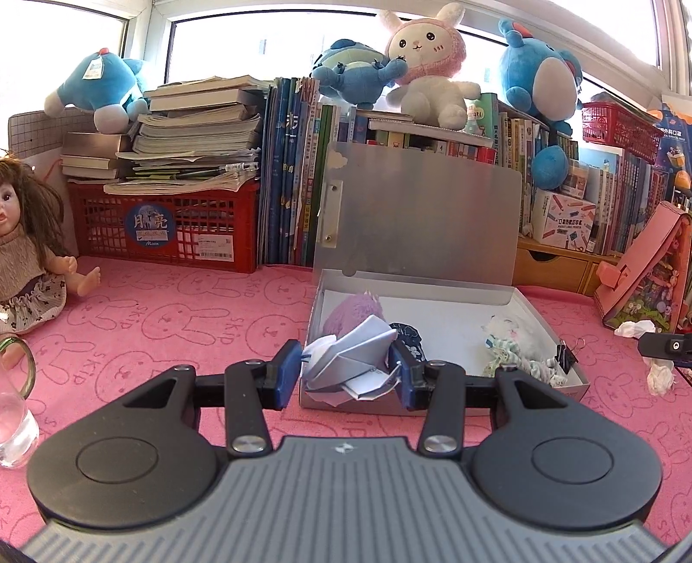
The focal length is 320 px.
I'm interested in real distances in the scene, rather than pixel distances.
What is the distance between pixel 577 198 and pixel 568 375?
14.13 inches

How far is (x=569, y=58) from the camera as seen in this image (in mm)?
464

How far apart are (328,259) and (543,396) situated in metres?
0.41

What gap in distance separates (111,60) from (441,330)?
63.5cm

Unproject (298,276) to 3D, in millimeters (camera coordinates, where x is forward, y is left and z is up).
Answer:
(490, 73, -5)

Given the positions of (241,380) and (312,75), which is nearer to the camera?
(241,380)

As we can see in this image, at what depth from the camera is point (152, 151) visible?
0.41 meters

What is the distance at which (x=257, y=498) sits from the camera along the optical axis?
4.4 centimetres

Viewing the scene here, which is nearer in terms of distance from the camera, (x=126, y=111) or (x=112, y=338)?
(x=112, y=338)

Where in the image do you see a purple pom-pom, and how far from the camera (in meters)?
[353, 310], 0.321 meters

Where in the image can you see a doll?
[26,256]

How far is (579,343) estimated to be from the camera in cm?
38.9

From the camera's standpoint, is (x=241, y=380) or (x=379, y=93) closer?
(x=241, y=380)

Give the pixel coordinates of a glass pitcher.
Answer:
[11,416]

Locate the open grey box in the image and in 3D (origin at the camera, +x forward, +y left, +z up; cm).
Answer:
(575, 381), at (27.8, -25.6, -12.1)

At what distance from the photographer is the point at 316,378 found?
134 millimetres

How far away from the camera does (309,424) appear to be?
0.25m

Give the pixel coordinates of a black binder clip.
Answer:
(567, 357)

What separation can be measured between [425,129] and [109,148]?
507 millimetres

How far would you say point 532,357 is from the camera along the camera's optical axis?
29.2cm

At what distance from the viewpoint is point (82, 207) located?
1.454ft

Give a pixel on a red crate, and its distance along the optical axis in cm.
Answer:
(164, 225), 46.7 cm

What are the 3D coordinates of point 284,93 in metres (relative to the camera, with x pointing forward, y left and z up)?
(0.408, 0.088, 0.257)
